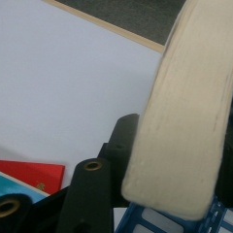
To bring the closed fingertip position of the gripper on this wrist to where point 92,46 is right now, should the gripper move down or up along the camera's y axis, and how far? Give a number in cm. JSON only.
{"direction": "up", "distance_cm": 13.2}

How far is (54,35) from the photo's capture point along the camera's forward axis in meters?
0.407

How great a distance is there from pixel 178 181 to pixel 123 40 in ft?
1.180

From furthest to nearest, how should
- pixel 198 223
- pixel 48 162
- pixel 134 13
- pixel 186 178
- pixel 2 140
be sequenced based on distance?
pixel 134 13 > pixel 2 140 > pixel 48 162 > pixel 198 223 > pixel 186 178

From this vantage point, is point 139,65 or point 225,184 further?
point 139,65

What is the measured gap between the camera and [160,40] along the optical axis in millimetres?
1133

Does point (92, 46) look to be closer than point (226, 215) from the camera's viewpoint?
No

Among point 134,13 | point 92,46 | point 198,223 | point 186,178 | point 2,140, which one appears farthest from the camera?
point 134,13

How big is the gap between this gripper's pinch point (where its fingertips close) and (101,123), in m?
0.228

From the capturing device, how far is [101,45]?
1.260 ft

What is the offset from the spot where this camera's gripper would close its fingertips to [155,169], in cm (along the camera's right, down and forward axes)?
(-1.6, 0.8, -5.1)

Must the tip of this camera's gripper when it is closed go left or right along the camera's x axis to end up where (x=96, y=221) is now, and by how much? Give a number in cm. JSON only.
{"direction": "left", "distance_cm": 3.1}

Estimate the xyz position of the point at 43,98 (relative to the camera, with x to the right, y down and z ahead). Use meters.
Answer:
(-0.116, -0.029, 0.363)

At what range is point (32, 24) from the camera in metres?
0.423

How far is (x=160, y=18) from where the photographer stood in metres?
1.179

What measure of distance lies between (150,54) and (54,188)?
258mm

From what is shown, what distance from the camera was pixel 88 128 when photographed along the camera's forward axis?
0.332 m

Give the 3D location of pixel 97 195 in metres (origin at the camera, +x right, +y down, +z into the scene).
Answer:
(-0.005, 0.021, 0.056)

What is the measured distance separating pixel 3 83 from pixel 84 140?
0.178 metres

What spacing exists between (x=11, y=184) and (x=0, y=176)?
1.9 cm

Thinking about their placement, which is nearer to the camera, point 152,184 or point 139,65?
point 152,184

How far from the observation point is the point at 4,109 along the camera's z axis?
1.203ft

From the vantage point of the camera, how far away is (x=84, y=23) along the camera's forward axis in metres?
0.407

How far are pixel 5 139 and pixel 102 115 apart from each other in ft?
0.491

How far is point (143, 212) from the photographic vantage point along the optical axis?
0.907 feet

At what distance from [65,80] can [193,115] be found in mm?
334

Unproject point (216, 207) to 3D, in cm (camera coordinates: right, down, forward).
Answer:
(10.8, 9.8, 21.3)
